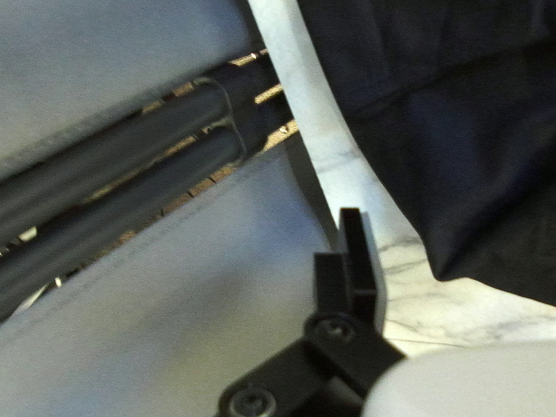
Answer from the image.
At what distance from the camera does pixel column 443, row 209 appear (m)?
0.217 m
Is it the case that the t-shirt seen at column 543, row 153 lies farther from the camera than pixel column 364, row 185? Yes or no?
no
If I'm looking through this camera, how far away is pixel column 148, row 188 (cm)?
23.7 cm
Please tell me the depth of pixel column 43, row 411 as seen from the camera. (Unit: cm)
20.7 cm
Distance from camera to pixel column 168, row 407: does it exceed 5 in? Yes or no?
yes
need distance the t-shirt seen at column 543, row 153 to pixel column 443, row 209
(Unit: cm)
4.3 cm
